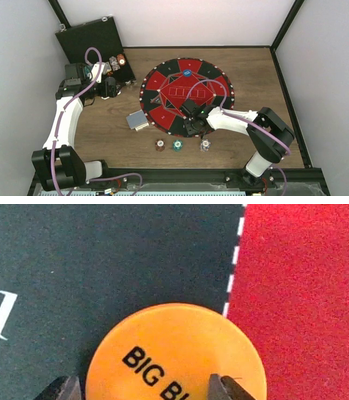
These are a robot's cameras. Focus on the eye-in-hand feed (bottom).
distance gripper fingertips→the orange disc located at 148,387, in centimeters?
0.3 centimeters
